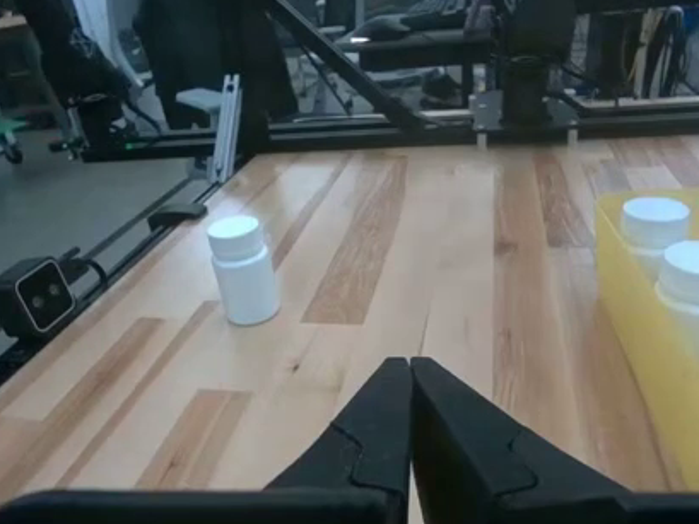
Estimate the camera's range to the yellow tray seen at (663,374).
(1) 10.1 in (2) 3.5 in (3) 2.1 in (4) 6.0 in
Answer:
1
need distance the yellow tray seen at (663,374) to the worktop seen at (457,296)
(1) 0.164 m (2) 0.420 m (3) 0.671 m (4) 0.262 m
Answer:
1
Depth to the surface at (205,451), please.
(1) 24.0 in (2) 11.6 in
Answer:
2
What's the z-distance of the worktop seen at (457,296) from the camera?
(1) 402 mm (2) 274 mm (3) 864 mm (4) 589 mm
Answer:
1
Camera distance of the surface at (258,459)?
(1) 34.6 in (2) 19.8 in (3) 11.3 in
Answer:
3
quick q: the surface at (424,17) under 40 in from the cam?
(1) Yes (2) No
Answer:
2
